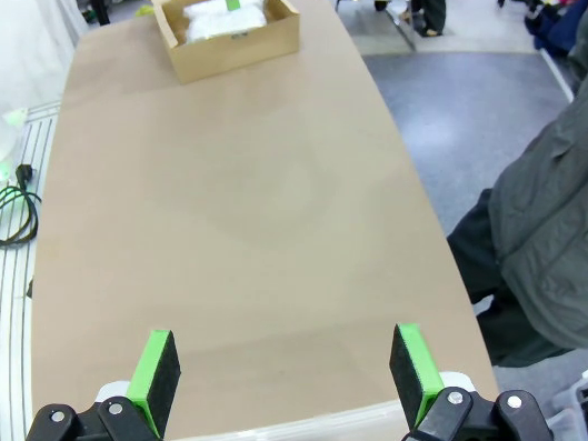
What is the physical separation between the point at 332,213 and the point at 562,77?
259.7cm

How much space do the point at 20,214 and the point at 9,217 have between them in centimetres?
3.2

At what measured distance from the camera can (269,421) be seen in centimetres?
42.3

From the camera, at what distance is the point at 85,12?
7.529 ft

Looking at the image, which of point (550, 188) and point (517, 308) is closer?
point (550, 188)

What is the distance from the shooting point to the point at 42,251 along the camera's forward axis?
1.734 feet

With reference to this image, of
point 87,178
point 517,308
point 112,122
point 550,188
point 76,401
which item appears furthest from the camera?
point 517,308

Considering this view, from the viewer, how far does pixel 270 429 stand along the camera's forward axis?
13.23 inches

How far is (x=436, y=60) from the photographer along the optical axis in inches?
86.37

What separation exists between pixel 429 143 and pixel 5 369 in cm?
185.6

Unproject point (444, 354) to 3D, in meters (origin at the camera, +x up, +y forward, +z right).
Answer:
(-0.166, 0.461, 0.187)

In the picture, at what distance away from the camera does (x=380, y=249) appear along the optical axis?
53.6cm

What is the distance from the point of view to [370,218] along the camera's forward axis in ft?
1.83

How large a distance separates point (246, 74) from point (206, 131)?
15.5cm

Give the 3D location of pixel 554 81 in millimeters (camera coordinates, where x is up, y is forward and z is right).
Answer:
(917, 2186, 1731)

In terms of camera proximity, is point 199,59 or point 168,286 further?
point 199,59

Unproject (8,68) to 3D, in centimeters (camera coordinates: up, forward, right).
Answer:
(78.0, 158.5, -143.9)

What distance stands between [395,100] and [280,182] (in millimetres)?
1610

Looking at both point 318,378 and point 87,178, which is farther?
point 87,178

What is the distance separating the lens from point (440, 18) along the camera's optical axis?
2253mm

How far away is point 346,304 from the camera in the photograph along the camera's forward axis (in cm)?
49.6

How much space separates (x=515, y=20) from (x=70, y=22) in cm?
307.8

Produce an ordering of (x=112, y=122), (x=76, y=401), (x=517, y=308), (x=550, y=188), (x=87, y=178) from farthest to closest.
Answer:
(x=517, y=308)
(x=112, y=122)
(x=87, y=178)
(x=550, y=188)
(x=76, y=401)
